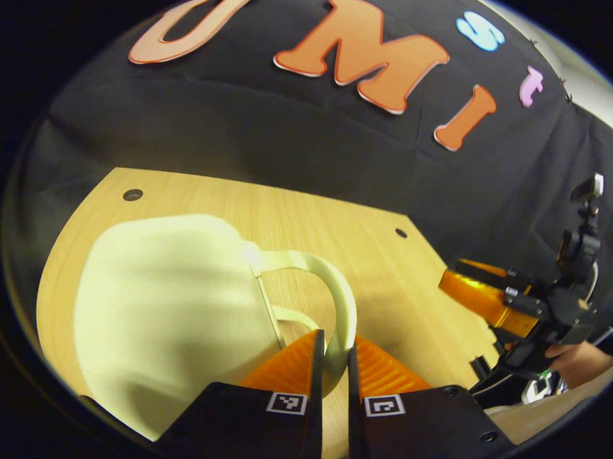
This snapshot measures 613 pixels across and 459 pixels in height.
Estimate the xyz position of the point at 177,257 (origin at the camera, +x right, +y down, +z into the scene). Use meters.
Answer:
(-0.109, 0.025, 0.164)

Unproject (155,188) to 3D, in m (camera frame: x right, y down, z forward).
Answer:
(-0.499, -0.157, 0.599)

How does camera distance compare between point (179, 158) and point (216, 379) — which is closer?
point (216, 379)

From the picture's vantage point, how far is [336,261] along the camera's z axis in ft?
2.014

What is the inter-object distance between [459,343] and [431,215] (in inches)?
28.24

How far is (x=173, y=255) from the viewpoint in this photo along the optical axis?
0.537 feet

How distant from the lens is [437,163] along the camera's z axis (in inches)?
28.27

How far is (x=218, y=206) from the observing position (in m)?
0.644

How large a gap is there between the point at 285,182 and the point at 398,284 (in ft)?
1.743

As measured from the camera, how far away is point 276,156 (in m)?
0.659

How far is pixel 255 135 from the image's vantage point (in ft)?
1.914

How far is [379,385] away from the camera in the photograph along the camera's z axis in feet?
0.241

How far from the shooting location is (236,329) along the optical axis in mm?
143

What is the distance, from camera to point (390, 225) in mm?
855

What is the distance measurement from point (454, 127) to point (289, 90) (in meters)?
0.556

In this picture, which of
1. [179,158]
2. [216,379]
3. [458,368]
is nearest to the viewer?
[216,379]

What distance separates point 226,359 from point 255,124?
61.6 cm

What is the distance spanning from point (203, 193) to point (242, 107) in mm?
330

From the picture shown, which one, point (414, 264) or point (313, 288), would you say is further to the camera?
point (414, 264)

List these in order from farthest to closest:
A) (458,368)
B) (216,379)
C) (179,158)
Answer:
(179,158) > (458,368) > (216,379)

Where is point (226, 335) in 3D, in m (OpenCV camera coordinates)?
(-0.060, 0.085, 0.137)

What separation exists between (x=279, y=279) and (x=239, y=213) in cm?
26.7

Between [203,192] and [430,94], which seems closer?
[430,94]
